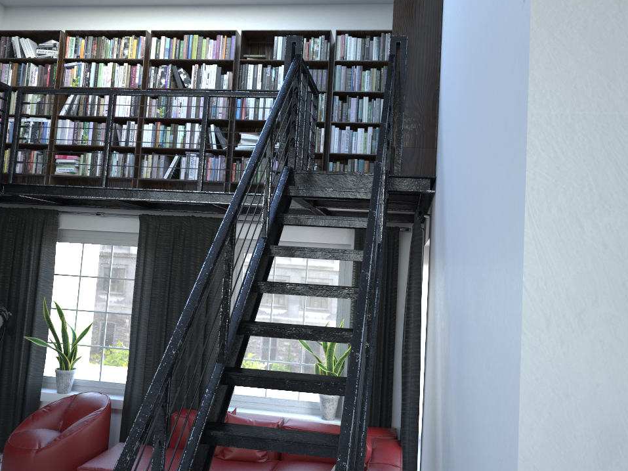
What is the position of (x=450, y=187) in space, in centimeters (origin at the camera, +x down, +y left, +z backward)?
(-18, -50, -212)

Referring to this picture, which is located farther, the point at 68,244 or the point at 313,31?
the point at 68,244

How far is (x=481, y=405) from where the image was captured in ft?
3.53

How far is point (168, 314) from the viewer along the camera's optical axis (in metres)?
5.55

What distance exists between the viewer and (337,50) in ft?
17.3

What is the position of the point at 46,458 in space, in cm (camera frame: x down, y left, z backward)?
(177, 212, -472)

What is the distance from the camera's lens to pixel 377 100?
5185mm

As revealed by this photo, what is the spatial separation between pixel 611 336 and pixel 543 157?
239mm

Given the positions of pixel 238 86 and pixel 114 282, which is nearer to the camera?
pixel 238 86

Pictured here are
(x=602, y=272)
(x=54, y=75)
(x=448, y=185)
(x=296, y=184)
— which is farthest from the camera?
(x=54, y=75)

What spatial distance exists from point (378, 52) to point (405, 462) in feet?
11.3

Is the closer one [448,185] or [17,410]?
[448,185]

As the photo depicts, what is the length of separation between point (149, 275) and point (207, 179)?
108 centimetres

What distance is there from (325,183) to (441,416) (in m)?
1.62

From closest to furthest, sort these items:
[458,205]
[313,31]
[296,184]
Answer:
[458,205]
[296,184]
[313,31]

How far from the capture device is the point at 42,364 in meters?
5.75

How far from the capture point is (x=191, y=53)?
5.49m

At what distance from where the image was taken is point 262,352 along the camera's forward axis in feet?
18.4

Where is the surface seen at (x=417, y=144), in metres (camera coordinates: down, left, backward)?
(-0.53, -0.60, -3.37)

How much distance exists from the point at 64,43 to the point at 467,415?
18.7 ft

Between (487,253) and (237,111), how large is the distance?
180 inches

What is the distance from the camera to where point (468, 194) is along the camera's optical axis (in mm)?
1475

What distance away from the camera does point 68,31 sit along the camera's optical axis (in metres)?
5.71
